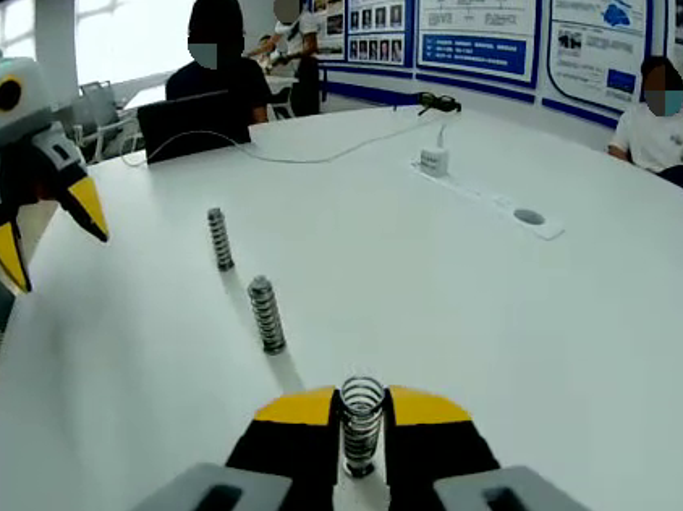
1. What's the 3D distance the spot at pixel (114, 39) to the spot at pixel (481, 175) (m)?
approx. 4.690 m
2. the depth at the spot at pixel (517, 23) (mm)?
approx. 1609 mm
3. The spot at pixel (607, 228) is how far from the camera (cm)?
approx. 34.6 cm
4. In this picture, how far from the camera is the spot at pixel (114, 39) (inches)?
approx. 114.8 in
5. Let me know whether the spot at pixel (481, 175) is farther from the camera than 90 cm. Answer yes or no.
no
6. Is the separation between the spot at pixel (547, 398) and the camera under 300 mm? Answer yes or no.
yes
